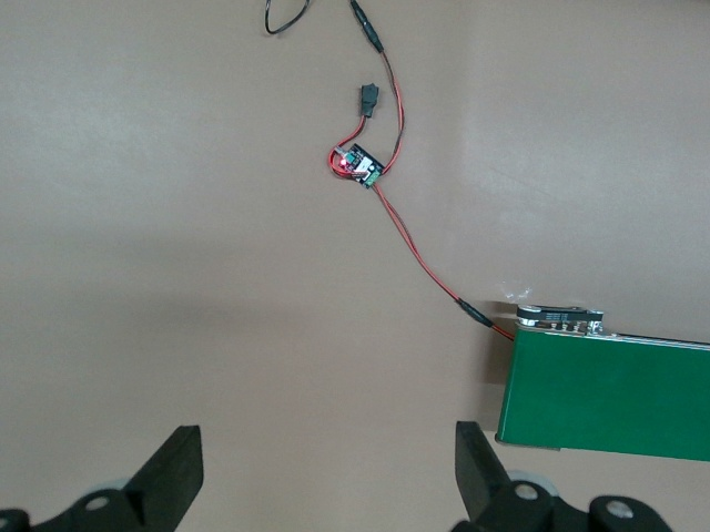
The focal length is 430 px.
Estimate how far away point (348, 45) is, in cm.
52.6
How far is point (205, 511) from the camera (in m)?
0.625
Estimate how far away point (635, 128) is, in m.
0.549
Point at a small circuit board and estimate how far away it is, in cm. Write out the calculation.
Position in the image: (356, 161)
Endpoints: (345, 153), (377, 179)
Size in the image = sqrt((377 - 345)**2 + (179 - 153)**2) = 41 px
Real size ~ 5.1 cm
Depth = focal length * real size / size in the image = 430 * 5.1 / 41 = 53.5 cm
